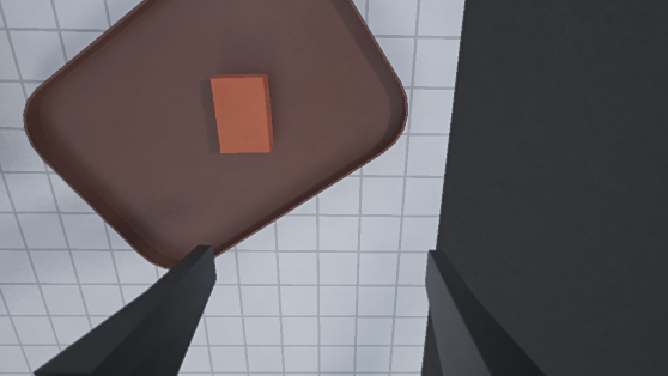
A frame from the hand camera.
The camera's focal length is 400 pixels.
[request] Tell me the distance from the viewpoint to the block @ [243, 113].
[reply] Roughly 312 mm
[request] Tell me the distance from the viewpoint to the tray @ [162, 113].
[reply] Roughly 335 mm
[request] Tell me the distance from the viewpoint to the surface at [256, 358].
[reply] Roughly 445 mm
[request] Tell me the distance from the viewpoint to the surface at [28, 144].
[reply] Roughly 351 mm
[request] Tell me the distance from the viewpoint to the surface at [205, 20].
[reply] Roughly 306 mm
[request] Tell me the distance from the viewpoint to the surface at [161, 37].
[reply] Roughly 311 mm
